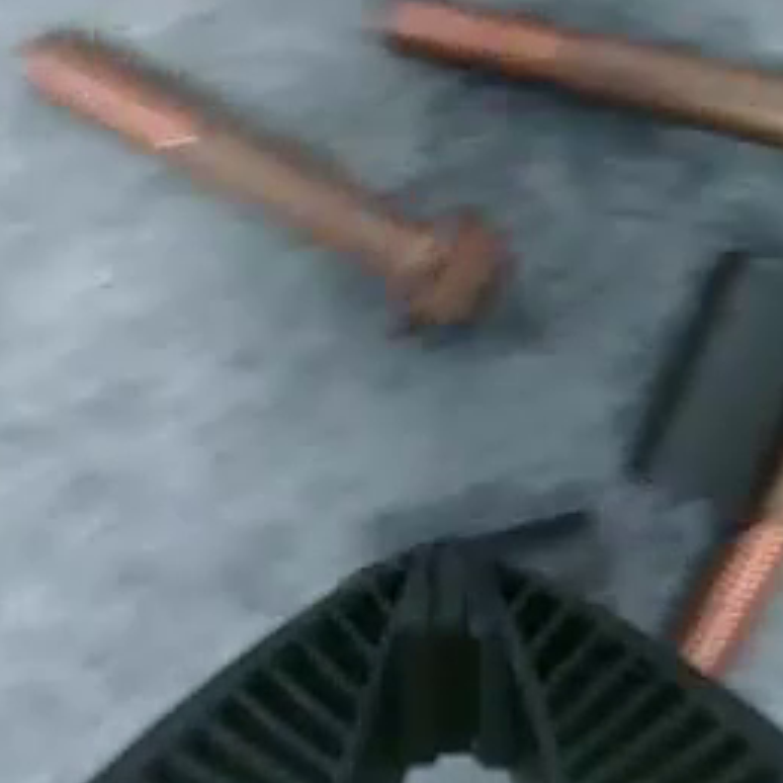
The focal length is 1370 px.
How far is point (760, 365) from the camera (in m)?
0.184
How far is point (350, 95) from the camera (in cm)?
20.1
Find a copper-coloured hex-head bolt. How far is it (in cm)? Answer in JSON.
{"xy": [444, 265], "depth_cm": 18.4}
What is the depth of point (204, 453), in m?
0.198
